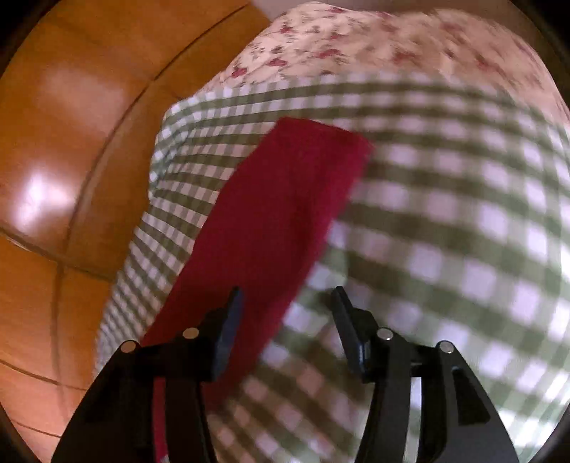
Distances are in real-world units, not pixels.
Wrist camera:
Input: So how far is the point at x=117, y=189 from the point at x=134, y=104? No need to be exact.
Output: 17 cm
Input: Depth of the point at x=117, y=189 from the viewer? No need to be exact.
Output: 34 cm
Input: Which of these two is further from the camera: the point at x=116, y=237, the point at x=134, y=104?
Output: the point at x=116, y=237
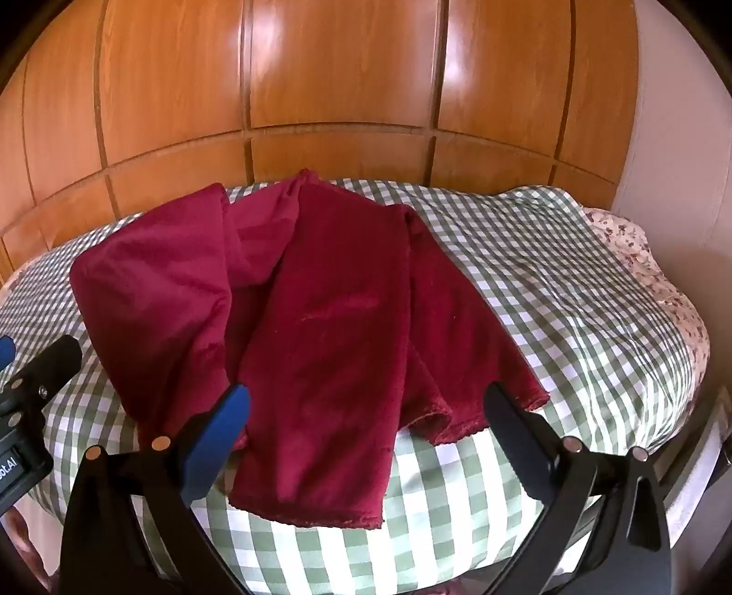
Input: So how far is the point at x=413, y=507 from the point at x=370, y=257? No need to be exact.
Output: 25 cm
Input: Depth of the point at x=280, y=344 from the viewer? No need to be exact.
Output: 21 cm
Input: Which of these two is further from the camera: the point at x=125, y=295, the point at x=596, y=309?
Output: the point at x=596, y=309
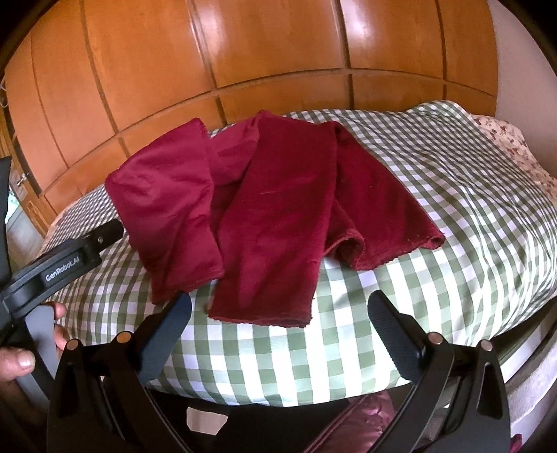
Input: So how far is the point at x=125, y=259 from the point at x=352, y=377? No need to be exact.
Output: 34 cm
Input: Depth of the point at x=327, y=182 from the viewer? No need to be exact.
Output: 26 cm
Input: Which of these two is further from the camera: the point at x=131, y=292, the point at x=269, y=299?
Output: the point at x=131, y=292
